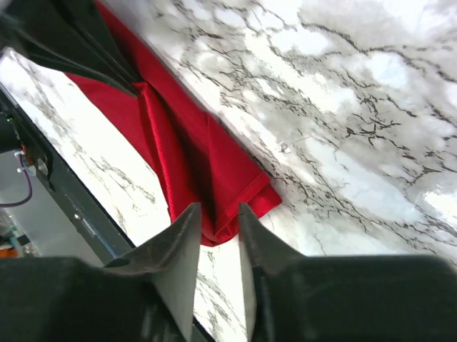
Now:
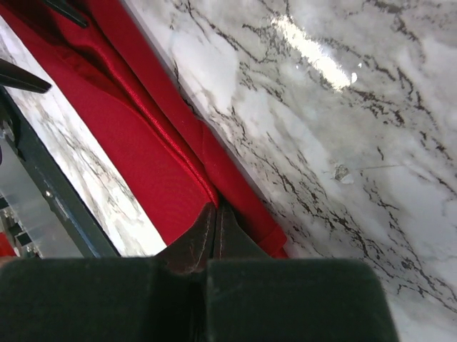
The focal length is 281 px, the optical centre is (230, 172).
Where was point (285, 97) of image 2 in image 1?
[247, 109]
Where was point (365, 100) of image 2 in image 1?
[286, 104]
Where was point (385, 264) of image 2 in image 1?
[317, 199]
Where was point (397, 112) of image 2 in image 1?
[302, 108]
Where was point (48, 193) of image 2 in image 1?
[76, 216]
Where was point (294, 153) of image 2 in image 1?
[257, 141]
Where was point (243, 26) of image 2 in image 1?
[220, 72]
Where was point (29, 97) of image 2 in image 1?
[65, 136]
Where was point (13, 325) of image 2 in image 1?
on the gripper
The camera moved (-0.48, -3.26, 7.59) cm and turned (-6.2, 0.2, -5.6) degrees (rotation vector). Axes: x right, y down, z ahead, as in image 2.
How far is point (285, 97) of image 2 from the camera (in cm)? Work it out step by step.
Same point in image 1: (247, 109)
Lens distortion: small
Corrected for the turn = (247, 109) rotated by (6.2, -0.2, 5.6) degrees = (254, 78)
Parallax in x = 254 - 285 = -31 px
Pixels from centre = 254 - 230 = 24 px
Depth = (focal length * move right - pixels from centre * move ahead) / parallax = (281 * (-0.48) - 24 * 7.59) / (-31) = (-134.88 - 182.16) / (-31) = -317.04 / (-31) = 10.2 cm
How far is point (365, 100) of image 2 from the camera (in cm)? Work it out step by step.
Same point in image 1: (286, 104)
Lens distortion: small
Corrected for the turn = (286, 104) rotated by (6.2, -0.2, 5.6) degrees = (295, 77)
Parallax in x = 295 - 365 = -70 px
Pixels from centre = 295 - 230 = 65 px
Depth = (focal length * move right - pixels from centre * move ahead) / parallax = (281 * (-0.48) - 65 * 7.59) / (-70) = (-134.88 - 493.35) / (-70) = -628.23 / (-70) = 9.0 cm
